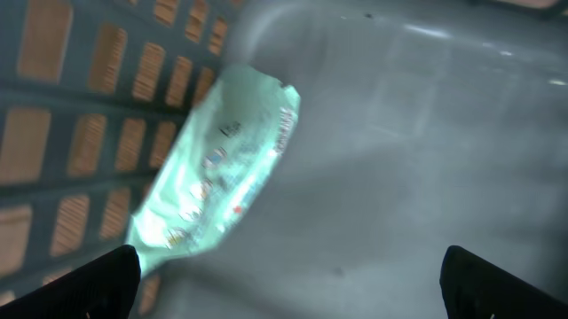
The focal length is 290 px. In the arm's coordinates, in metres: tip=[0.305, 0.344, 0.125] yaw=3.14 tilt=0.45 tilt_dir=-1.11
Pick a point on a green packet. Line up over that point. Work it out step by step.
Green packet: pixel (237, 128)
Where the gripper would land: (316, 200)
Error right in the picture ~ -0.042 m
Error up in the picture ~ 0.047 m
Picture right, in the arm's axes = (cos(yaw), sin(yaw)) = (cos(3.14), sin(3.14)) = (-1.000, 0.002)
Picture up, in the arm's axes = (-sin(yaw), cos(yaw)) = (-0.002, -1.000)
Move = error right * picture right + error up * picture up = -0.042 * (-1.000, 0.002) + 0.047 * (-0.002, -1.000) = (0.042, -0.047) m
New position = tip + move = (0.305, 0.344) + (0.042, -0.047) = (0.347, 0.297) m
Distance to move = sqrt(0.042**2 + (-0.047)**2) = 0.063 m
Lined up already (within 0.02 m)? 0.063 >= 0.02, so no
